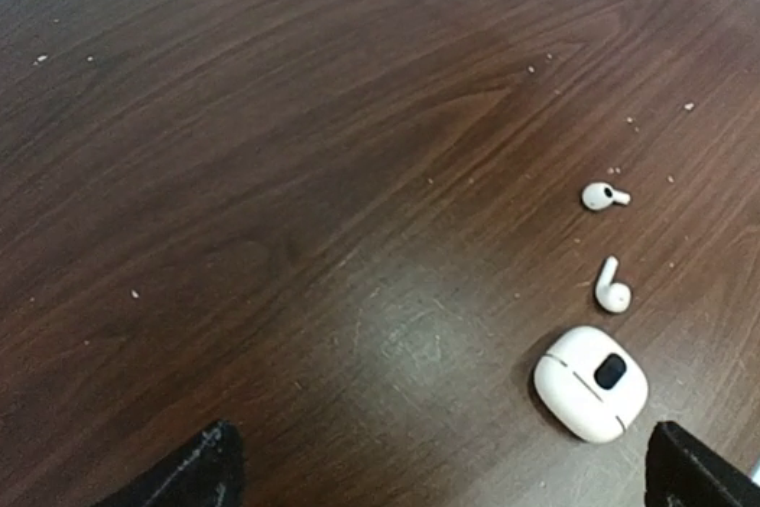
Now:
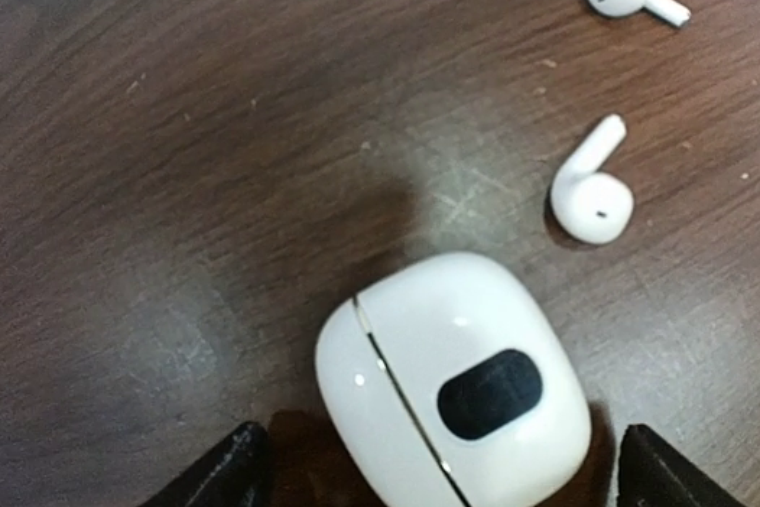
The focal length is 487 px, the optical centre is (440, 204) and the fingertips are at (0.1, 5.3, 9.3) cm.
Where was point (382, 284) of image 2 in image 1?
[556, 344]
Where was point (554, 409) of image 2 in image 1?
[631, 374]
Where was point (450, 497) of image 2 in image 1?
[609, 415]
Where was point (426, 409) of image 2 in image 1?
[591, 381]
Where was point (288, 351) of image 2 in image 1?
[516, 391]
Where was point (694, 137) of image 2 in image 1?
[645, 255]
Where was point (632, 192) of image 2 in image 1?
[628, 286]
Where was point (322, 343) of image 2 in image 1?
[537, 375]
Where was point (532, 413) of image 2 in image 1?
[625, 376]
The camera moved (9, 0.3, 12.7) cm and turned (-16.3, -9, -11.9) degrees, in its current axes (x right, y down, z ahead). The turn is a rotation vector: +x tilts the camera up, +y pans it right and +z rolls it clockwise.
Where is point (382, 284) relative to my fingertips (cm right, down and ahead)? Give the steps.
In image 1: (556, 344)
Lens distortion: small
Corrected for the turn = (556, 344) rotated by (16.3, 9, 11.9) degrees = (615, 234)
Disparity in x = 615 - 382 = 233 px
Pixels from centre = 615 - 440 = 175 px
Depth = (focal length * move right - pixels from centre * move ahead) / disparity = (487 * 9 - 175 * 12.7) / 233 = (4383 - 2222.5) / 233 = 2160.5 / 233 = 9.3 cm
Right of the camera = (x - centre x) * depth / focal length = (382 - 440) * 9.3 / 487 = -1.1 cm
Down from the camera = (y - centre y) * depth / focal length = (284 - 204) * 9.3 / 487 = 1.5 cm
Offset = (right, down, depth) - fingertips = (-1.1, 1.5, 9.3) - (0.1, 5.3, 9.3) = (-1.2, -3.8, 0.0) cm
Between the fingers? no
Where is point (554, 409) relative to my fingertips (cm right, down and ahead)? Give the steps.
In image 1: (631, 374)
Lens distortion: too large to triangulate
Depth: about 7.9 cm
Right of the camera: about 2.0 cm
Down from the camera: about 3.6 cm
Offset = (right, down, depth) - fingertips = (2.0, 3.6, 7.9) - (0.1, 5.3, 9.3) = (1.9, -1.7, -1.4) cm
Between the fingers? no
